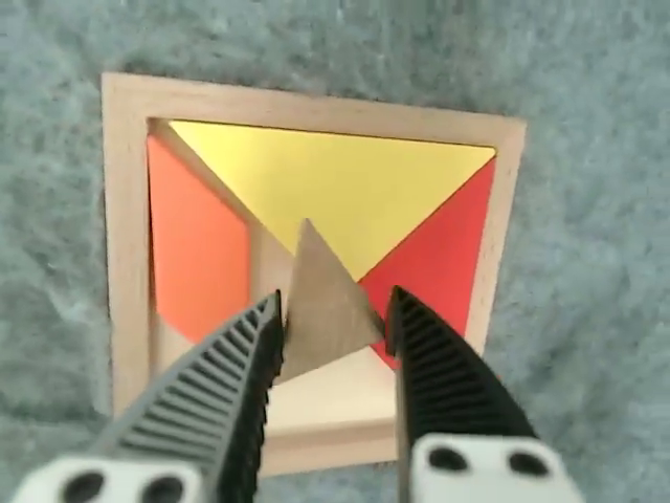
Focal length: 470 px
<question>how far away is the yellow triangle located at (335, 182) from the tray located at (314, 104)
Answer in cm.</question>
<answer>Roughly 2.2 cm.</answer>
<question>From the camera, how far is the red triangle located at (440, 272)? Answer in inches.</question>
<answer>Maybe 6.0 in.</answer>
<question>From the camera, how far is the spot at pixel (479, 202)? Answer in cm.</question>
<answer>Looks like 15.0 cm.</answer>
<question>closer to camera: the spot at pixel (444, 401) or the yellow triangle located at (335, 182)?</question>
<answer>The spot at pixel (444, 401).</answer>
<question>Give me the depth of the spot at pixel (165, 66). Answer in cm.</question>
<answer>Looks like 12.5 cm.</answer>
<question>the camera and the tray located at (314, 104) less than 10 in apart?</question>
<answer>yes</answer>
